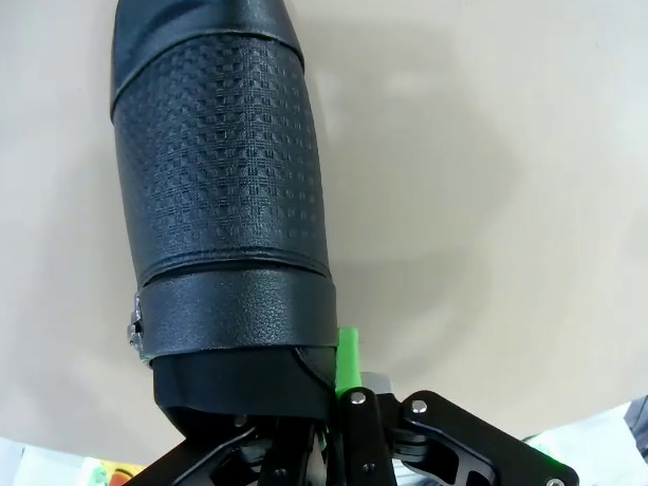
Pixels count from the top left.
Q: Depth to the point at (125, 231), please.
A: 187mm.
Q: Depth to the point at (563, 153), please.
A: 176mm.
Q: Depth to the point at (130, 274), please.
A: 197mm.
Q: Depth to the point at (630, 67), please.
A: 154mm.
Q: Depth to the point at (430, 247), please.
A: 196mm.
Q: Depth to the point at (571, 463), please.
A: 390mm.
